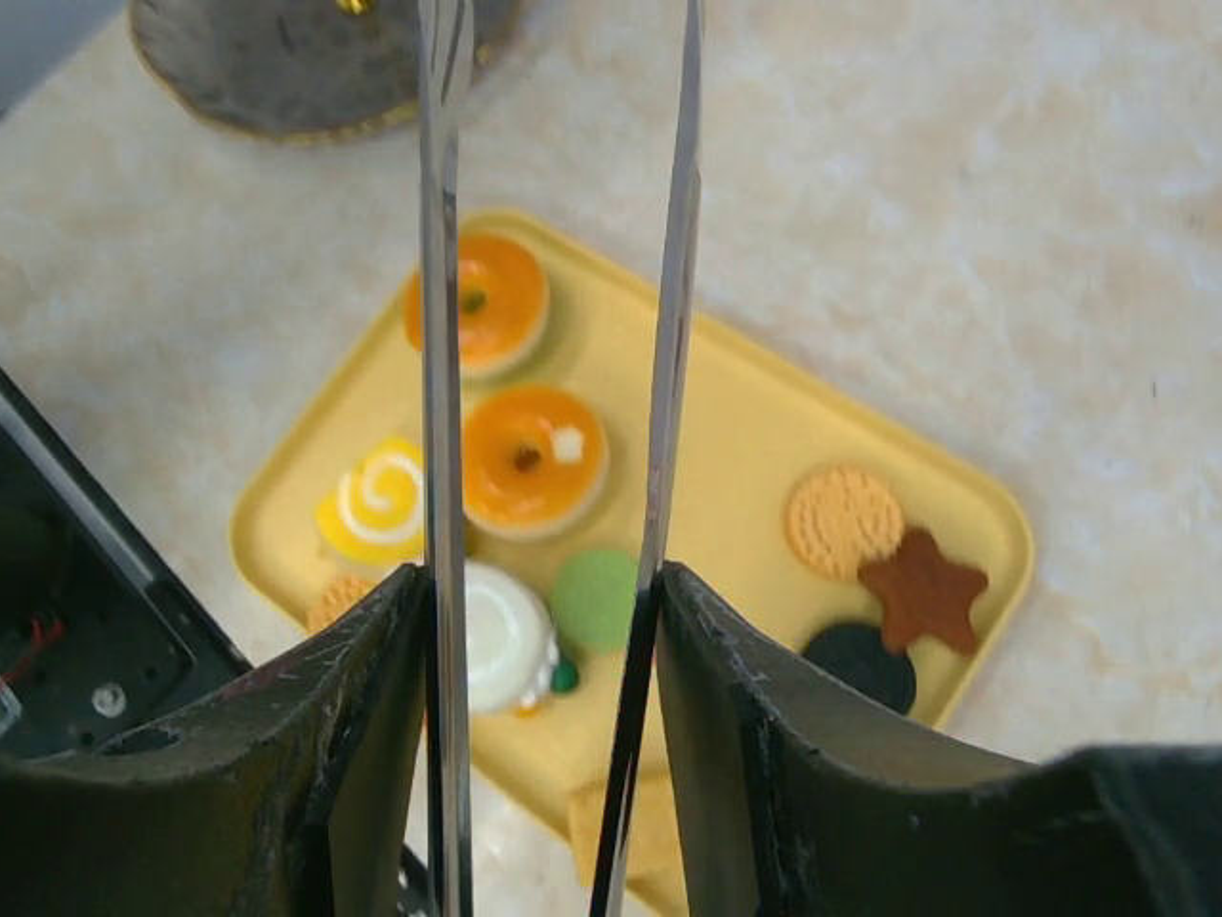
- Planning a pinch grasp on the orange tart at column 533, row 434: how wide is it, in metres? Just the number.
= 0.062
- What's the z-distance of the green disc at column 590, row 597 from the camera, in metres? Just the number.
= 0.352
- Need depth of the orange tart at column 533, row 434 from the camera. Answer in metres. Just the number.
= 0.353
